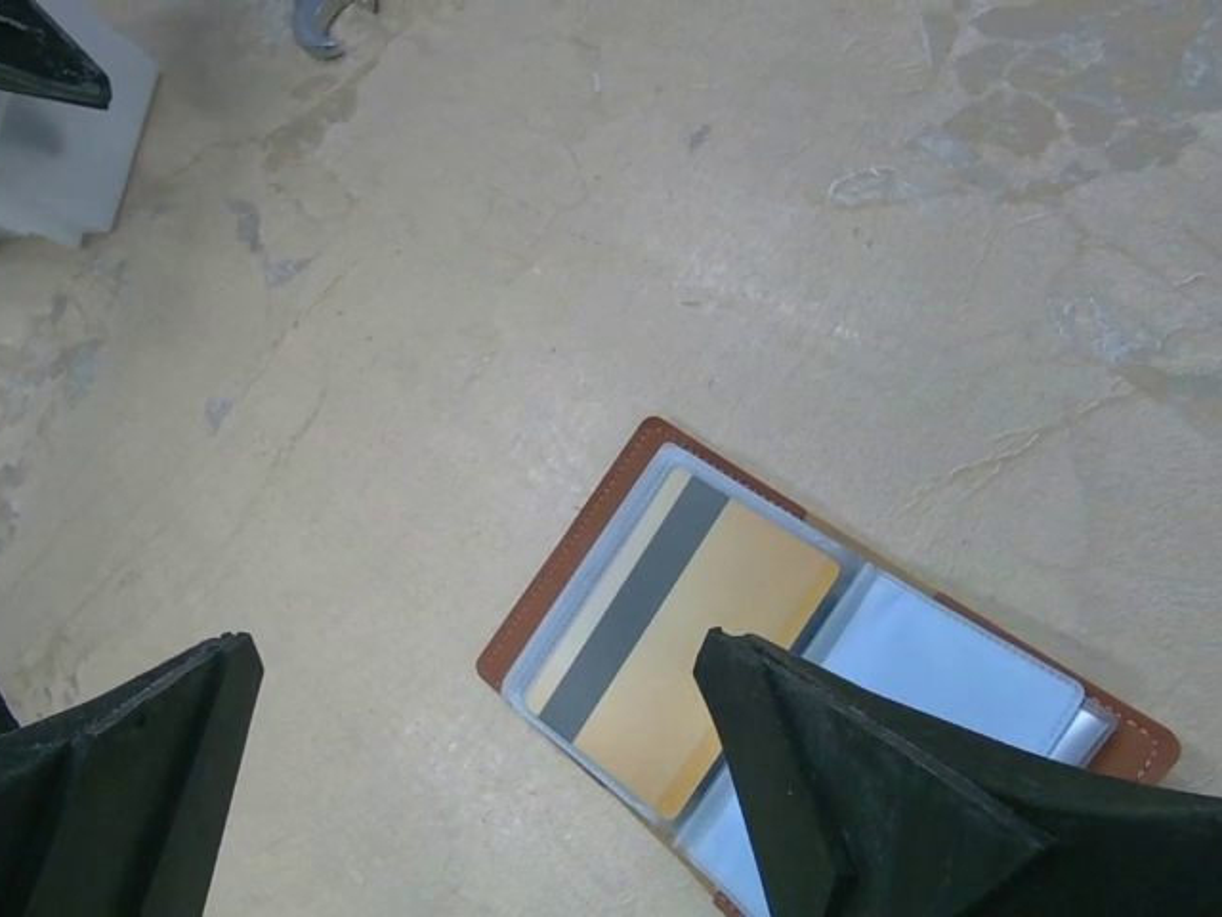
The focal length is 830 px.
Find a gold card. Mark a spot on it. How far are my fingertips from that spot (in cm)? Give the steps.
Where the fingertips would meet: at (483, 617), depth ≈ 14.8 cm
Gold card: at (713, 568), depth ≈ 23.5 cm
Forward = object depth − fingertip depth = 23.5 − 14.8 = 8.7 cm
Right of the fingertips ≈ 6.4 cm
Down from the fingertips ≈ 0.2 cm
Distance = √(forward² + right² + down²) = √(8.7² + 6.4² + 0.2²) = 10.8 cm
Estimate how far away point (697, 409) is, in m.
0.269
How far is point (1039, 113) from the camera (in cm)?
24.1
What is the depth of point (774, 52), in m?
0.286
